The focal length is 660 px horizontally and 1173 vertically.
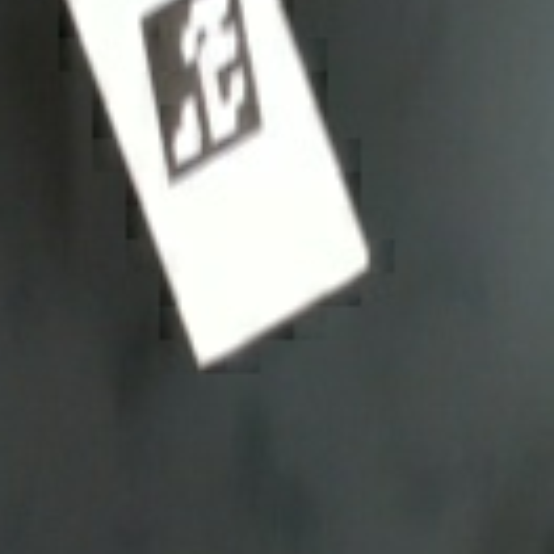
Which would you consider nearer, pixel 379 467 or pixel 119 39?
pixel 119 39

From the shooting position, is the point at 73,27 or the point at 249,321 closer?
the point at 249,321

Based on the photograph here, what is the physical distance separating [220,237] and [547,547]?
0.09 meters

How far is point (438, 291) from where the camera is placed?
0.16m

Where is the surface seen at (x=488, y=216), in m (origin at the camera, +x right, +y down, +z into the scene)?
(0.053, -0.009, 0.164)

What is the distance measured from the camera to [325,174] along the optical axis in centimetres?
12.9

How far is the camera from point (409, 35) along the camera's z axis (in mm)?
166

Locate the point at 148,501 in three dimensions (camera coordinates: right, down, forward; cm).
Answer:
(-3.2, 3.1, 16.4)

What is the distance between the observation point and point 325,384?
16.4cm

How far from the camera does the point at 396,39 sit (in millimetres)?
166

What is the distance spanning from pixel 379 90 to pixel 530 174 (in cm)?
4.0

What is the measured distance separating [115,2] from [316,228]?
47 mm

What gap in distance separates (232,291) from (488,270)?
0.07 m

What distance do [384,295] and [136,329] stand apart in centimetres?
6.2

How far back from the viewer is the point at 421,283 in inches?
6.48

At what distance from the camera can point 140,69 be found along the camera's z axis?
5.16 inches

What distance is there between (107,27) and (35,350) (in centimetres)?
5.7

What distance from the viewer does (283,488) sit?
0.538ft

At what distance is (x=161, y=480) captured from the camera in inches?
6.48

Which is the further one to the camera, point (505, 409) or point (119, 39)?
point (505, 409)

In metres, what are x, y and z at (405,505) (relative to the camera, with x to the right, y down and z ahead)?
(0.032, 0.032, 0.163)
